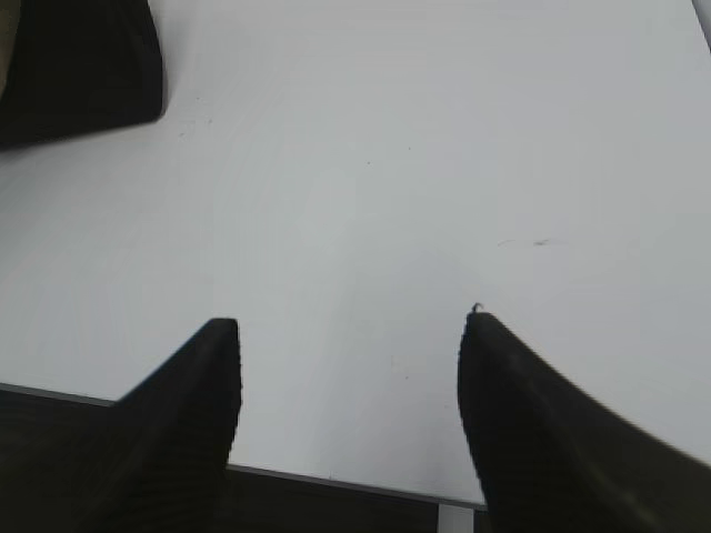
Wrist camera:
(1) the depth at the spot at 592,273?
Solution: about 39.4 cm
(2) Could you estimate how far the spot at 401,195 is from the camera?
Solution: about 42.9 cm
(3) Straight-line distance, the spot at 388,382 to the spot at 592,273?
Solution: about 17.0 cm
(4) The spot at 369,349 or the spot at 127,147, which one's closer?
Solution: the spot at 369,349
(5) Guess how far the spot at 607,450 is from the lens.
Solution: about 7.1 cm
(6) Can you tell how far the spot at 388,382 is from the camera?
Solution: about 34.9 cm
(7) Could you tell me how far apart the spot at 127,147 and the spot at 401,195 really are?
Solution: about 22.9 cm
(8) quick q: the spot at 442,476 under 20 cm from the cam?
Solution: no
